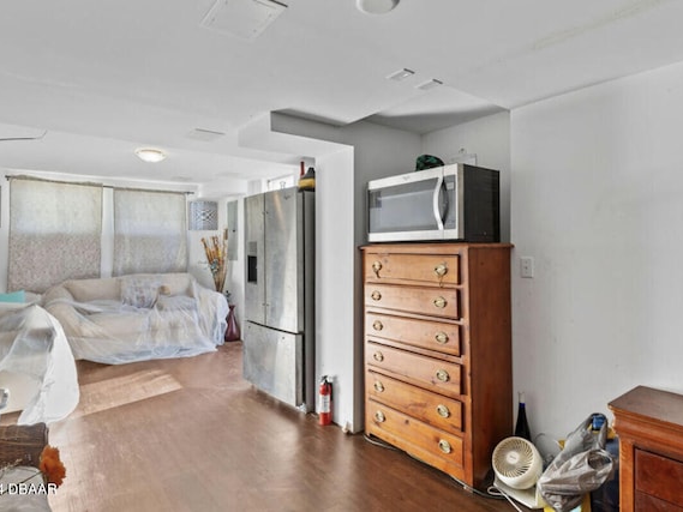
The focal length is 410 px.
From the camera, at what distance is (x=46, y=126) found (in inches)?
109

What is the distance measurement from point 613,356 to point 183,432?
276 centimetres

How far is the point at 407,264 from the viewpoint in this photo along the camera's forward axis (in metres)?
2.49

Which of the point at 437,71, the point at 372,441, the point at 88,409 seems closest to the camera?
the point at 437,71

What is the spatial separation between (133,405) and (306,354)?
5.11ft

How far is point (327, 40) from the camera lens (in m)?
1.65

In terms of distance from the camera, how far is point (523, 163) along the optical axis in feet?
7.76

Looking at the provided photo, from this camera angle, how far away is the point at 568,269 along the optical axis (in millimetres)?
2172

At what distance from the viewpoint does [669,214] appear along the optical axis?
183 cm

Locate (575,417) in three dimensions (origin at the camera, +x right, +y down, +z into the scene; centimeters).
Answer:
(122, 84, 214)

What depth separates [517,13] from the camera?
1.45 meters

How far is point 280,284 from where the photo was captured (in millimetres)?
3524

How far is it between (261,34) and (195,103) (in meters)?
0.95

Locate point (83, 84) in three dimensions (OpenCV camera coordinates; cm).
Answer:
(-131, -87, 209)

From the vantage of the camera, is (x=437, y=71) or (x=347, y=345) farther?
(x=347, y=345)

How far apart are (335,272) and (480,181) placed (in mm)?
1260

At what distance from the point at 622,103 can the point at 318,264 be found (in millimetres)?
2168

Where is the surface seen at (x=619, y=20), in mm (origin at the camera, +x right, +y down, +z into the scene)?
(1014, -857, 1493)

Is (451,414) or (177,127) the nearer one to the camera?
(451,414)

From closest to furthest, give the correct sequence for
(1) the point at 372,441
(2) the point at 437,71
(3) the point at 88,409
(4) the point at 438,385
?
(2) the point at 437,71, (4) the point at 438,385, (1) the point at 372,441, (3) the point at 88,409

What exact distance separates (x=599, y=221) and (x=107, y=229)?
6.09m

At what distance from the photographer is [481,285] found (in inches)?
88.4

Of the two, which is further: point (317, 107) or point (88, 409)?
point (88, 409)
